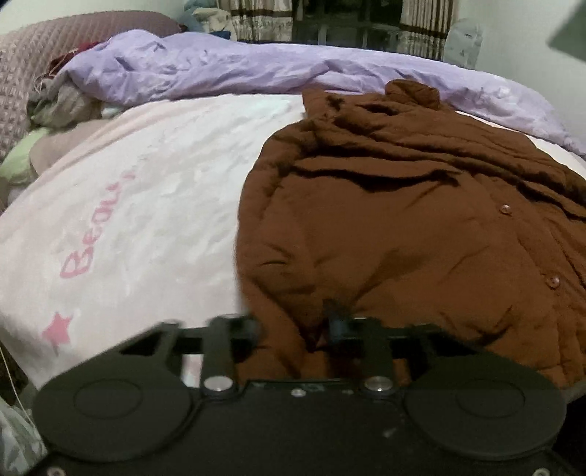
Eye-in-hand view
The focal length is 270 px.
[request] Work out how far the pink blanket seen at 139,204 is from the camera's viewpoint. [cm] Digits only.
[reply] 24.6
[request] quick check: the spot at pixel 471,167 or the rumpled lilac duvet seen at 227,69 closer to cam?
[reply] spot at pixel 471,167
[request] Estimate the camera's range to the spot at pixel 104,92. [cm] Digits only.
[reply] 54.2
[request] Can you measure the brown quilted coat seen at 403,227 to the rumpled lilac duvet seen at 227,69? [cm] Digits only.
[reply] 59.1
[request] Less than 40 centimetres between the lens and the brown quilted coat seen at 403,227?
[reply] Yes
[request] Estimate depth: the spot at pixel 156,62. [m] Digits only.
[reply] 0.635
